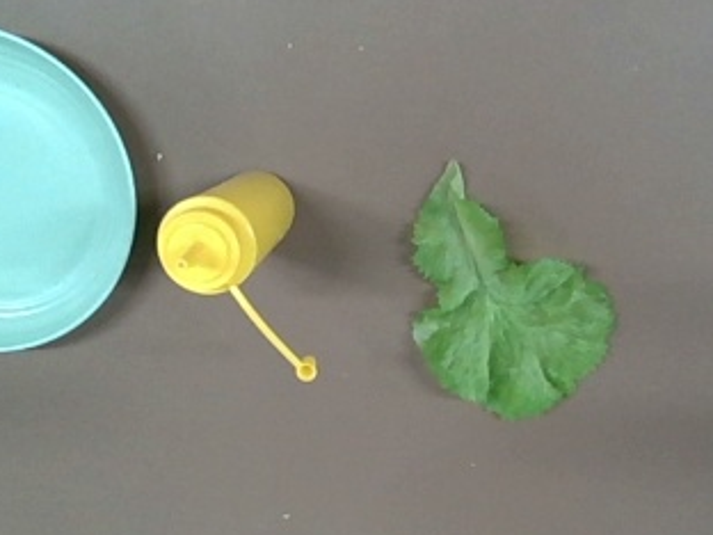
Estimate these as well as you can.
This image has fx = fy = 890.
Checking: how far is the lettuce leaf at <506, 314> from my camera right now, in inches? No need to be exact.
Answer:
About 22 inches.
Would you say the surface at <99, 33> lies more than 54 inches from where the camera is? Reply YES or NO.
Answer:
NO.
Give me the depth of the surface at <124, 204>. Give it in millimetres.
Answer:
About 553 millimetres from the camera.
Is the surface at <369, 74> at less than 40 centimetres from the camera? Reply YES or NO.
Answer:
NO.
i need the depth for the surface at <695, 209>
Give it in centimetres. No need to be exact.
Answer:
Roughly 54 centimetres from the viewpoint.
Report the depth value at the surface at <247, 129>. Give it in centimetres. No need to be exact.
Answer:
The surface at <247, 129> sits about 55 centimetres away.
